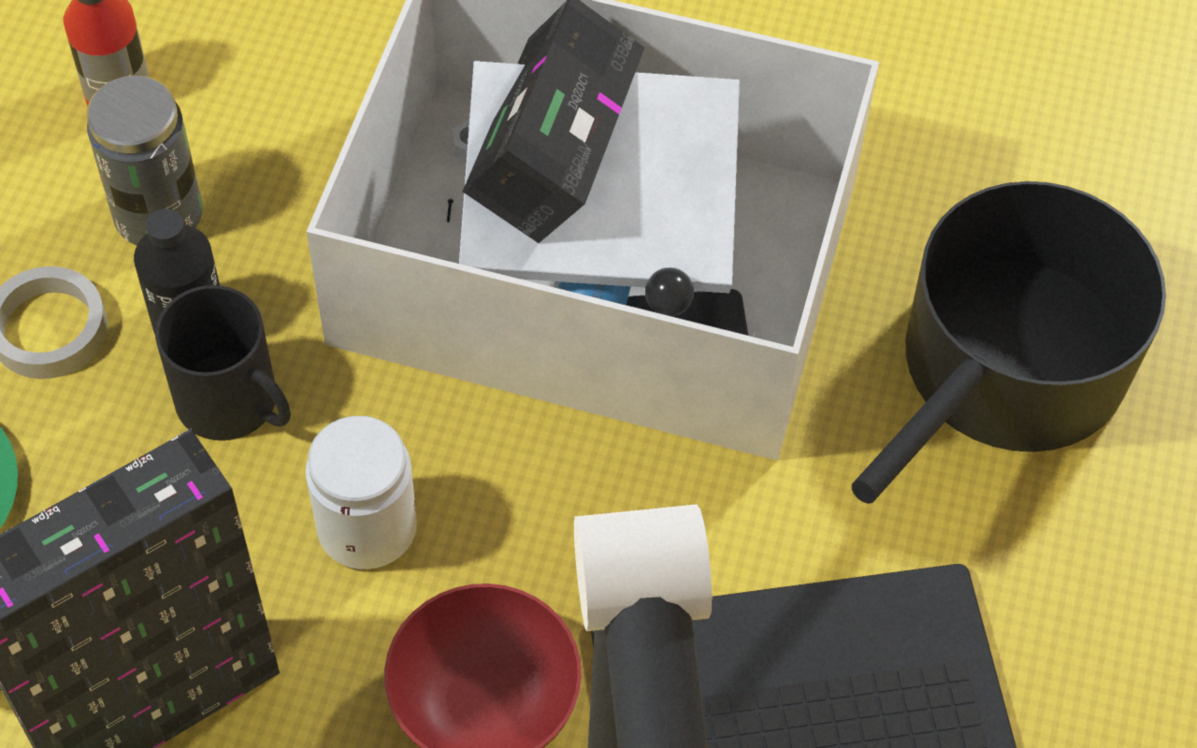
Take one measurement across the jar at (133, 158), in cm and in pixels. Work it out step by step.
Actual span ≈ 7.7 cm
Edges: (98, 169), (188, 143)
Apparent span = sqrt((188 - 98)^2 + (169 - 143)^2) = 94 px
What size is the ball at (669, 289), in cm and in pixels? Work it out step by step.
Actual span ≈ 3.8 cm
Edges: (669, 267), (669, 315)
Apparent span = 315 - 267 = 48 px
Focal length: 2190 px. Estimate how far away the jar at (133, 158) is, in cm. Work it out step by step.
Depth = focal length * actual span / apparent span = 2190 * 7.7 / 94 = 179.4 cm
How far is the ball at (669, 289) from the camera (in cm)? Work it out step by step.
Depth = focal length * actual span / apparent span = 2190 * 3.8 / 48 = 173.4 cm
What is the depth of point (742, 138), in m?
1.969
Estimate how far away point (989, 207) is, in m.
1.863
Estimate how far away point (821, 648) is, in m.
1.733
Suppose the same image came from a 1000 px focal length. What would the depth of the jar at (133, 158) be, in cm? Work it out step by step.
Depth = focal length * actual span / apparent span = 1000 * 7.7 / 94 = 81.9 cm
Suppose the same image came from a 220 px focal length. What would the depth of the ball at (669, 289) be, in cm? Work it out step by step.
Depth = focal length * actual span / apparent span = 220 * 3.8 / 48 = 17.4 cm
